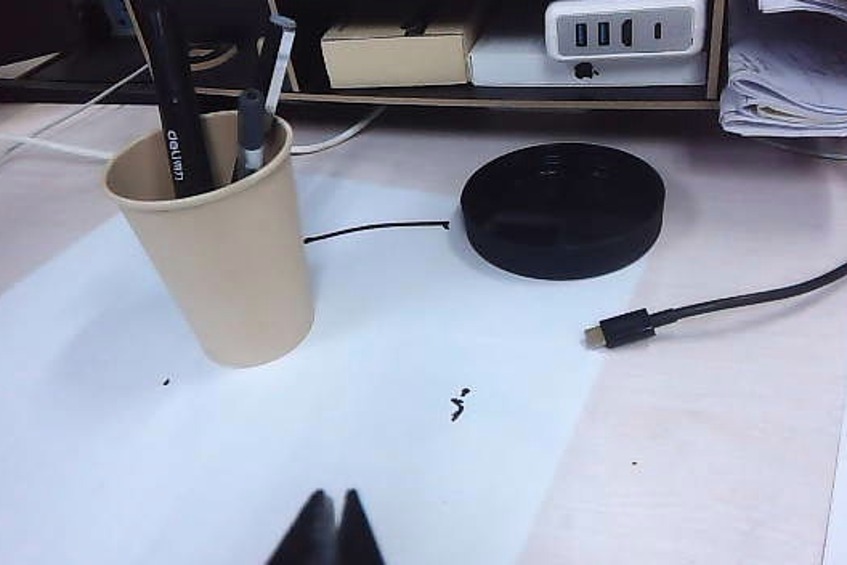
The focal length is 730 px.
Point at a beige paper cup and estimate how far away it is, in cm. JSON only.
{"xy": [223, 246], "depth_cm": 27.9}
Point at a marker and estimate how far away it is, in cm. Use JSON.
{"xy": [169, 58], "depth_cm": 29.2}
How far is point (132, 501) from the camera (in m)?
0.269
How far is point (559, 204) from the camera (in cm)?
38.4
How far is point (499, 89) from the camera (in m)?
0.422
